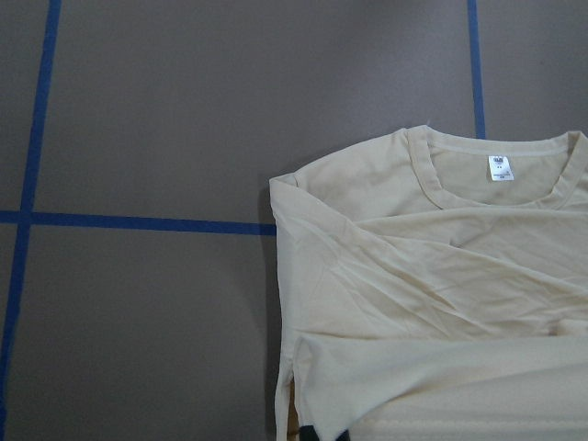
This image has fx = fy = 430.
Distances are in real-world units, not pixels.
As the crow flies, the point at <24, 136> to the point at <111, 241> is 11 centimeters.
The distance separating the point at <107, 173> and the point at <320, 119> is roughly 19 centimeters.
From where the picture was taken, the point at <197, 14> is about 39 centimeters away.
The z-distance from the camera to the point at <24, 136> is 35 centimeters.
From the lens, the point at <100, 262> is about 35 centimeters away.
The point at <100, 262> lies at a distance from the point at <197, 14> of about 24 centimeters.
